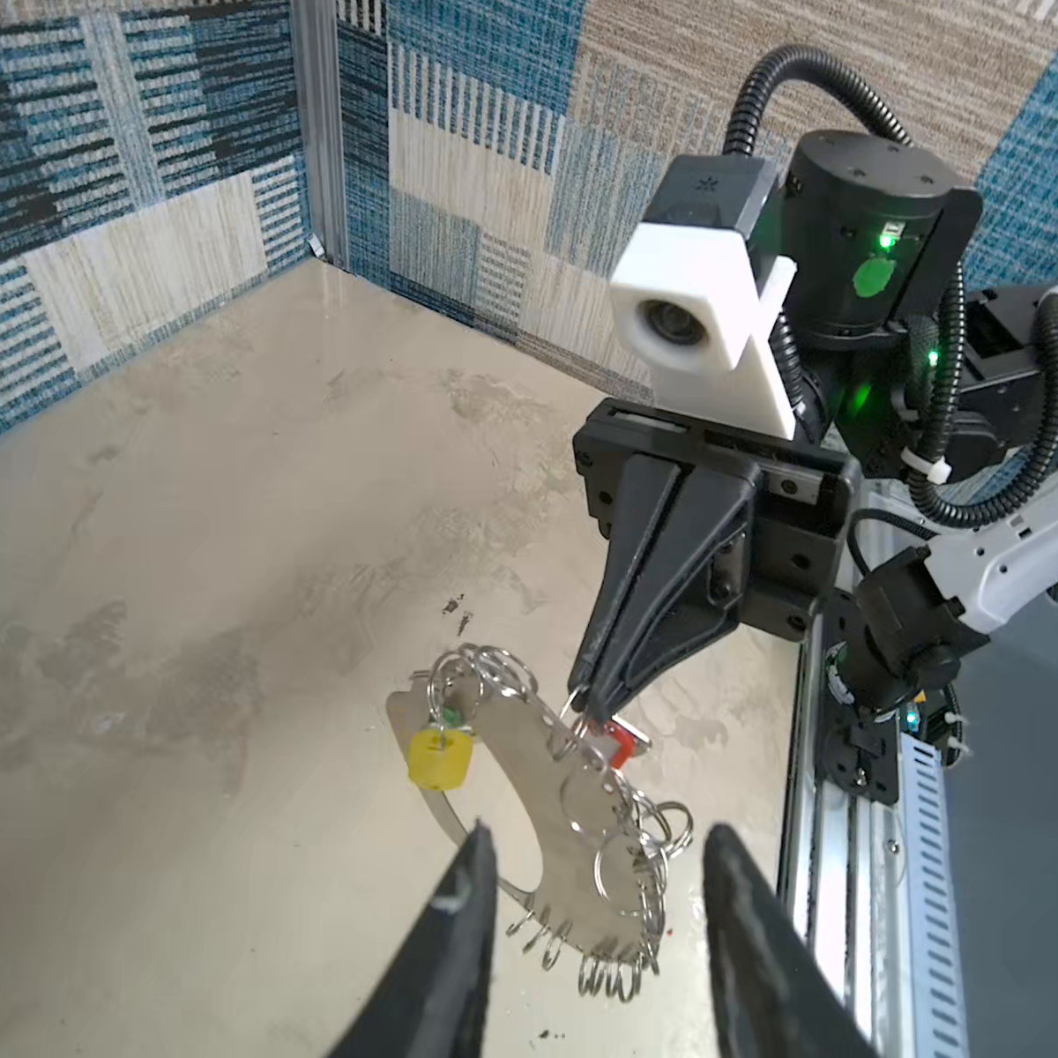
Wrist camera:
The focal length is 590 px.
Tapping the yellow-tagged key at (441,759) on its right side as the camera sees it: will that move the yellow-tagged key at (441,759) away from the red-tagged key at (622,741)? yes
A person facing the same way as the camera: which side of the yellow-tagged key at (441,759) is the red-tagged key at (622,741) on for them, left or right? right
